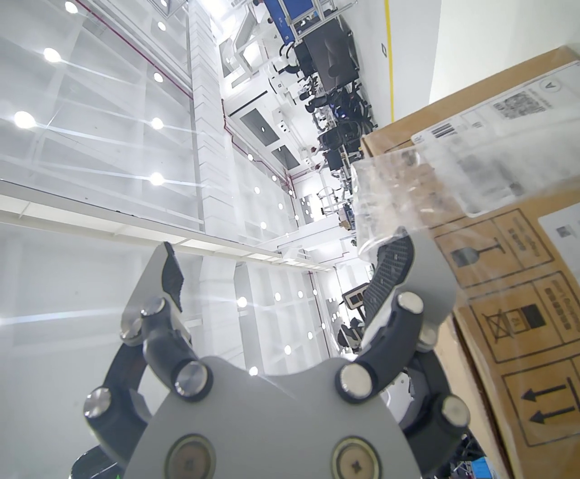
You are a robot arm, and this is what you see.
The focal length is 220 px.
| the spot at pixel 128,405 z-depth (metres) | 0.06 |
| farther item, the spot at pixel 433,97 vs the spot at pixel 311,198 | spot at pixel 311,198 |
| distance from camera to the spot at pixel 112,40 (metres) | 3.61 |
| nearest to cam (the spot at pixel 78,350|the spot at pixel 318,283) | spot at pixel 78,350 |
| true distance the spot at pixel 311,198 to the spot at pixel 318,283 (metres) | 3.08 |
